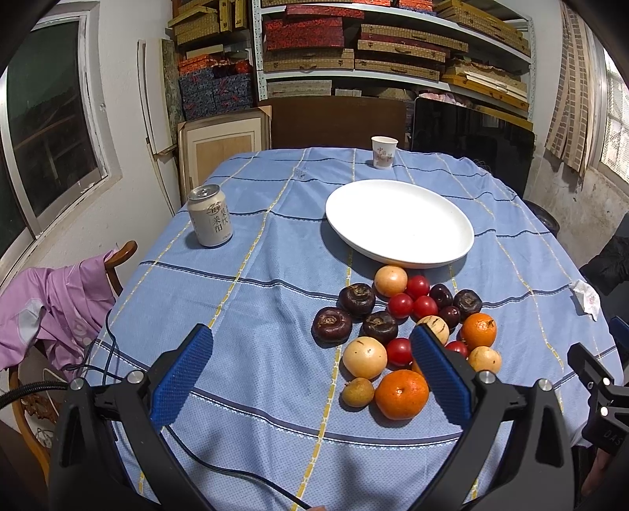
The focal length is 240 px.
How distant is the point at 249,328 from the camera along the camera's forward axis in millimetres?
263

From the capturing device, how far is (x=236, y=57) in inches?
54.33

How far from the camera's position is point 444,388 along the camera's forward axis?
0.07m

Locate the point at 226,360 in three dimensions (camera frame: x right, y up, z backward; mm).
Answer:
(-90, -108, -231)

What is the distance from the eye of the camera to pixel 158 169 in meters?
1.25

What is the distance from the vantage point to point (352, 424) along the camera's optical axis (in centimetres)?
17.9

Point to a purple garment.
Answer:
(51, 310)

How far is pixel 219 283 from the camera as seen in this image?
1.043 ft

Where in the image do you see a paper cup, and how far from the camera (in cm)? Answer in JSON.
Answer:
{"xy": [383, 151], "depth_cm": 57.7}

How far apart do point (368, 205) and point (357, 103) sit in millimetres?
1128

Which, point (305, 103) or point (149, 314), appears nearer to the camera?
point (149, 314)

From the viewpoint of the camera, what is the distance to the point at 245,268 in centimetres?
34.0

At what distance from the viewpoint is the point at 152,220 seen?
128.5cm

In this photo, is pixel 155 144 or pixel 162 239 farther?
pixel 155 144

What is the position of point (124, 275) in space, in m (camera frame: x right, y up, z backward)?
(-1.053, -0.092, -1.064)

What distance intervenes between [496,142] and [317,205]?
4.949 feet

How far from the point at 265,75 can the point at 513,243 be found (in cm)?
148.5

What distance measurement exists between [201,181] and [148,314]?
1.42 m

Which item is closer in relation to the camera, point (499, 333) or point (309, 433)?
point (309, 433)

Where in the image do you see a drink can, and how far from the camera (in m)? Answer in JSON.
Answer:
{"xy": [210, 215], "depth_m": 0.342}

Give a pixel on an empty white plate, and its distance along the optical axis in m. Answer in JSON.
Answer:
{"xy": [399, 222], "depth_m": 0.405}
